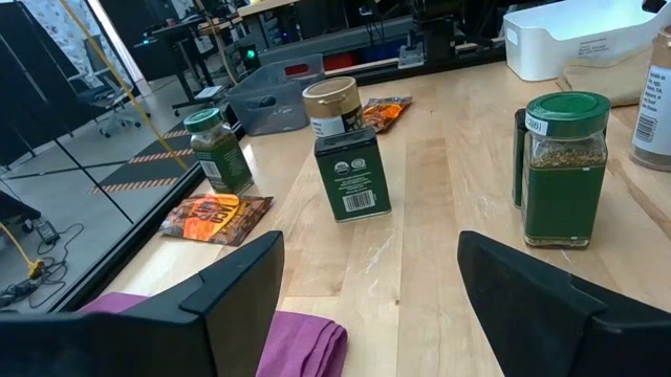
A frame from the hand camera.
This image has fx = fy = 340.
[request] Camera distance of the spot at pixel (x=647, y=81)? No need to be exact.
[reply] That's 28 centimeters.
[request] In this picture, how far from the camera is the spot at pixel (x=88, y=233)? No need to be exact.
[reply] About 235 centimeters.
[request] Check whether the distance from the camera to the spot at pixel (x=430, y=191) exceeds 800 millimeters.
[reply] no
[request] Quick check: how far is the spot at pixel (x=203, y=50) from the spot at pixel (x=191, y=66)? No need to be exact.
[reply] approx 51 centimeters
